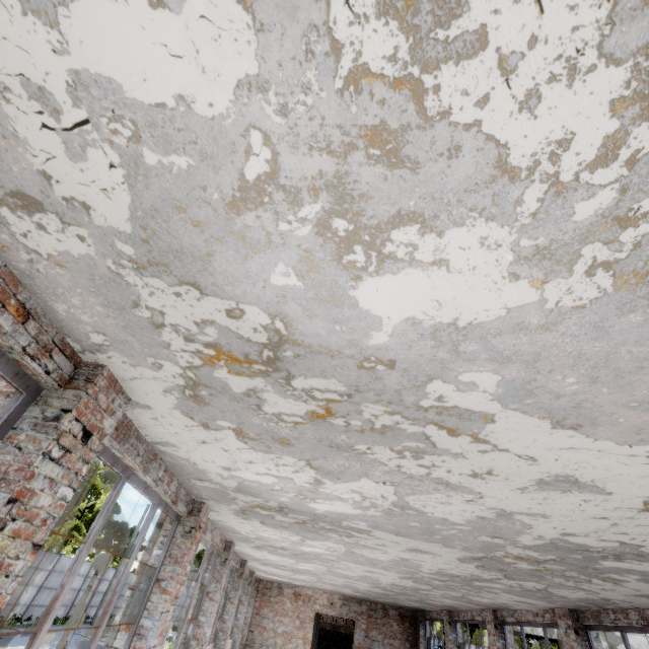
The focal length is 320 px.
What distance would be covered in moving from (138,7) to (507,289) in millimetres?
1741

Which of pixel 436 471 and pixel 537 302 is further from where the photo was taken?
pixel 436 471

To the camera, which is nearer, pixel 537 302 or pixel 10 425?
pixel 537 302

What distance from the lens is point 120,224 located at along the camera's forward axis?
63.5 inches

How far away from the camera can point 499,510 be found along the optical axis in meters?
3.90

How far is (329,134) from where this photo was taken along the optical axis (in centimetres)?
117

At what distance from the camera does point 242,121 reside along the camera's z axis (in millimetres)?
1182

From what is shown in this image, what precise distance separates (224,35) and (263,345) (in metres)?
1.56

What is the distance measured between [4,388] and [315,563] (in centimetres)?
1072

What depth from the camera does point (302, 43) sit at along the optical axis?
100 centimetres

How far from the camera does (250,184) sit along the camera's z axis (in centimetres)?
135

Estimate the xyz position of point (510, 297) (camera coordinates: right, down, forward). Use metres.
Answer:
(0.91, -0.13, 1.58)

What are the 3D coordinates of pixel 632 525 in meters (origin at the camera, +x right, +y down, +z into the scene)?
(3.42, 2.24, 3.60)

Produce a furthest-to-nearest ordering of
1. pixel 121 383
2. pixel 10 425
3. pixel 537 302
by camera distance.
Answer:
1. pixel 121 383
2. pixel 10 425
3. pixel 537 302

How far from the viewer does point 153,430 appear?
3.68 m

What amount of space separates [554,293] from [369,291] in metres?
0.86

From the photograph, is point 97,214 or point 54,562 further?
point 54,562

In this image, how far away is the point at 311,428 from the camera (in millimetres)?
3008

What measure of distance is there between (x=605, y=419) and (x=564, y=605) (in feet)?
35.3

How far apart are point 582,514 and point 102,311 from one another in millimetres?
5051

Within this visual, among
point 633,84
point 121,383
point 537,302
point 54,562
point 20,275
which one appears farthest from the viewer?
point 54,562

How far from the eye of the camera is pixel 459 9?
0.89 metres

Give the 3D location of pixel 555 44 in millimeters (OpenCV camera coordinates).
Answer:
(650, -790, 915)
